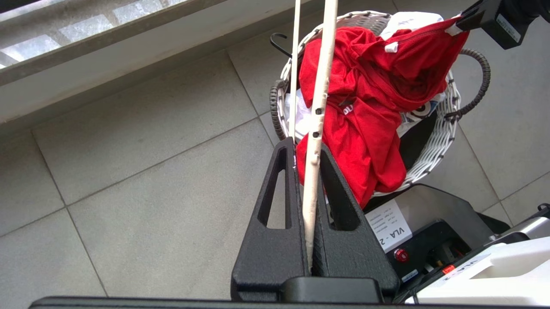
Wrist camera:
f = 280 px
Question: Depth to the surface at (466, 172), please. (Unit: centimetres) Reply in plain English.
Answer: In camera coordinates, the surface at (466, 172) has a depth of 96.1 cm.

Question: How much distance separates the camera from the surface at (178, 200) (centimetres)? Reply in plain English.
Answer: The range from the camera to the surface at (178, 200) is 83.3 cm.

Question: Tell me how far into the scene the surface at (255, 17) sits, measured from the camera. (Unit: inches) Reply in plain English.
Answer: From the viewpoint of this photo, the surface at (255, 17) is 32.0 in away.

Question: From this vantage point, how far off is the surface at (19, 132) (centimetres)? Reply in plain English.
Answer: The z-distance from the camera to the surface at (19, 132) is 78.6 cm.

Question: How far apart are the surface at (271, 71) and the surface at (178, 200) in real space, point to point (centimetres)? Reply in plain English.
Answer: The vector from the surface at (271, 71) to the surface at (178, 200) has a length of 51.3 cm.

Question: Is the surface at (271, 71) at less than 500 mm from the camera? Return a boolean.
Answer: False

